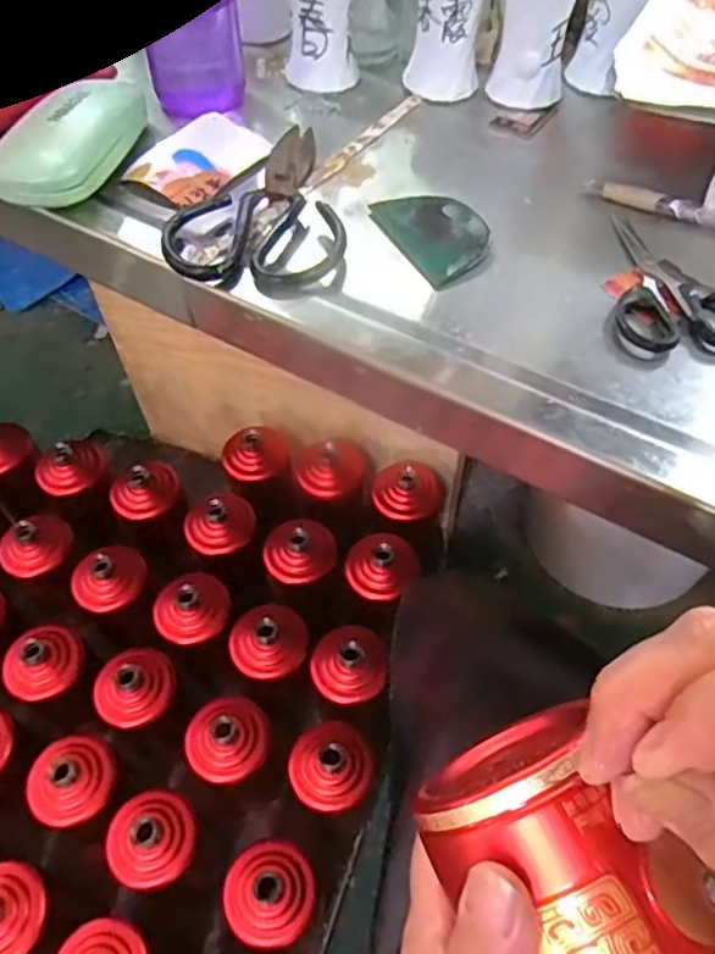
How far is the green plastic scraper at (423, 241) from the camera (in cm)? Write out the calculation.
Opposite edges: (377, 202), (451, 284)
Physical span across the view ≈ 7.1 cm
Apparent span = sqrt((451 - 377)^2 + (284 - 202)^2) = 110 px
Focal length ≈ 710 px
Depth = focal length * physical span / apparent span = 710 * 7.1 / 110 = 45.8 cm
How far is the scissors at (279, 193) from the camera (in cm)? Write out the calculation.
Opposite edges: (161, 234), (346, 234)
Physical span across the view ≈ 12.2 cm
Apparent span = 346 - 161 = 185 px
Depth = focal length * physical span / apparent span = 710 * 12.2 / 185 = 46.8 cm
